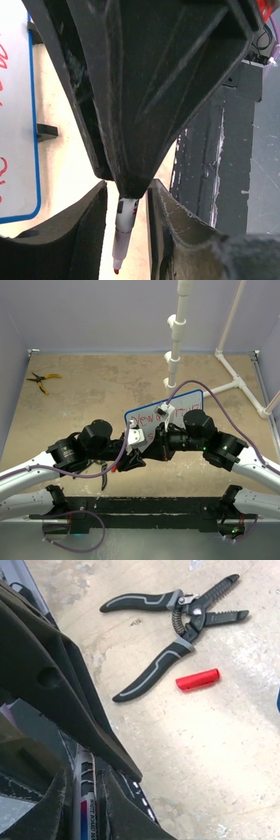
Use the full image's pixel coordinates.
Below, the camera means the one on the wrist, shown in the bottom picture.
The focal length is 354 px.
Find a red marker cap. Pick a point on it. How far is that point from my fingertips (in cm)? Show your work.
Where the fingertips would meet: at (85, 801), depth: about 14.8 cm
Red marker cap: at (196, 679), depth: about 34.6 cm
Forward = object depth - fingertip depth = 34.6 - 14.8 = 19.8 cm
Right of the fingertips: about 10.7 cm
Down from the fingertips: about -8.4 cm
Straight-line distance = sqrt(forward^2 + right^2 + down^2) = sqrt(19.8^2 + 10.7^2 + (-8.4)^2) = 24.0 cm
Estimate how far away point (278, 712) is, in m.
0.308
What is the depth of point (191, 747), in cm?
35.1
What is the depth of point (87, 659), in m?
0.448
